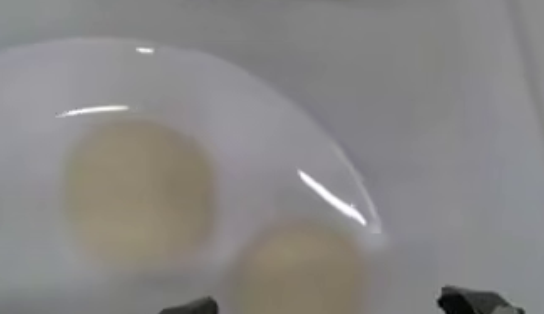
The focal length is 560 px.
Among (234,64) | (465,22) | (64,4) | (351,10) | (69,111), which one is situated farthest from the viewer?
(465,22)

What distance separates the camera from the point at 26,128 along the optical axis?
0.981 ft

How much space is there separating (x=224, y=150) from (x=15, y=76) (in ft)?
0.40

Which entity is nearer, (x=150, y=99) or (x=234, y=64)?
(x=150, y=99)

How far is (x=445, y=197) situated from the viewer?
42.8cm

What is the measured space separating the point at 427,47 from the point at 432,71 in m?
0.02

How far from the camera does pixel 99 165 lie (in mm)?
314

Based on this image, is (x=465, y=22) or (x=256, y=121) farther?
(x=465, y=22)

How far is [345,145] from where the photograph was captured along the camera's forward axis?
1.320 ft

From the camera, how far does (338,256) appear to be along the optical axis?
35.8 centimetres

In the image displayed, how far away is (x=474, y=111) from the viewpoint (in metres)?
0.47

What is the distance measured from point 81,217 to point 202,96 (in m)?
0.10

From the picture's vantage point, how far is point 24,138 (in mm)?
298

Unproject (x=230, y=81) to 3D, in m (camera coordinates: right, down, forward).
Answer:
(-0.026, -0.048, 0.357)

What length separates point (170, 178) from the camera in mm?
329

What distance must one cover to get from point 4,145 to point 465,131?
0.35 meters

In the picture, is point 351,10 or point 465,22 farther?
point 465,22

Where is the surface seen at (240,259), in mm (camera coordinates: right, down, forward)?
(-18, 62, 334)

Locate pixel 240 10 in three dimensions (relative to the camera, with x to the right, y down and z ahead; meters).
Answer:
(-0.022, -0.104, 0.401)

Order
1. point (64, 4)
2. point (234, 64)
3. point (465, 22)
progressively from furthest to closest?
point (465, 22), point (234, 64), point (64, 4)

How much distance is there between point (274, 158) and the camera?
0.36 m

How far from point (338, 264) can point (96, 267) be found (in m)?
0.15

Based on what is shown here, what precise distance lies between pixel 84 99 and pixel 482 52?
362 millimetres
